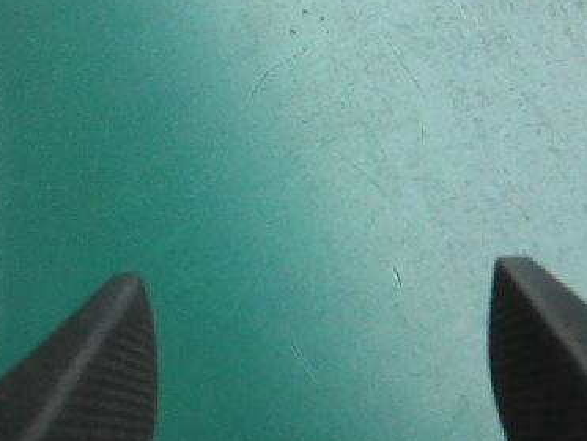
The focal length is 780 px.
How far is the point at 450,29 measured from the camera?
0.38m

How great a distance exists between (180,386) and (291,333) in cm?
5.3

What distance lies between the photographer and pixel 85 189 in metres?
0.39

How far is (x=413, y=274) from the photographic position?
34.5cm

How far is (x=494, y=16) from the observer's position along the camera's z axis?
1.227ft

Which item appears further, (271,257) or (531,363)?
(271,257)

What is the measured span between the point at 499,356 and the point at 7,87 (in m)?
0.36

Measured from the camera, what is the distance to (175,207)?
375 mm

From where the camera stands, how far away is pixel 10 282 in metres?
0.38

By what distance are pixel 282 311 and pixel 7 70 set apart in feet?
0.66

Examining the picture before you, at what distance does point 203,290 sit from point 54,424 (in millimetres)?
277

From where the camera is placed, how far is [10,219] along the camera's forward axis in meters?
0.39

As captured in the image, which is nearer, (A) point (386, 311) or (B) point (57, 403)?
(B) point (57, 403)

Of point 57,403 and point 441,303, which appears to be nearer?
point 57,403

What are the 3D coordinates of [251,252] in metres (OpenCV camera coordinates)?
(-0.019, 0.014, 0.361)

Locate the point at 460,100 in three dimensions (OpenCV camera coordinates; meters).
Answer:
(0.079, -0.057, 0.364)

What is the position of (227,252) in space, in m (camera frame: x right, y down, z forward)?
(-0.030, 0.015, 0.363)

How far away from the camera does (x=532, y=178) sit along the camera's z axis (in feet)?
1.14

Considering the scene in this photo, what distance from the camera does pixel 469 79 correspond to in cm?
36.7

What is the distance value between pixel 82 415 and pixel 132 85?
1.067 ft

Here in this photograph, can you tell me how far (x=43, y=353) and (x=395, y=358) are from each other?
253mm
